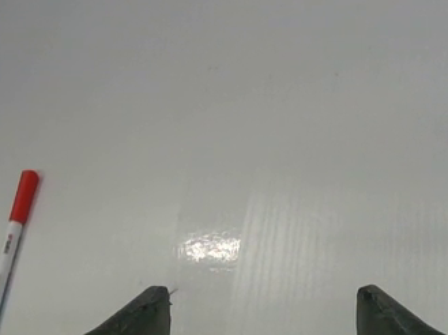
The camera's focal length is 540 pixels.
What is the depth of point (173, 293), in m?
0.330
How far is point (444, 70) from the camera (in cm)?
31.2
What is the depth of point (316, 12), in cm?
36.4
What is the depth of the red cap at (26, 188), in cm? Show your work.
Actual size: about 4.0 cm
Endpoints: (17, 221), (32, 170)
Size in the image = sqrt((32 - 17)^2 + (221 - 170)^2) = 53 px
Distance = focal length * actual size / size in the image = 540 * 4.0 / 53 = 40.8 cm
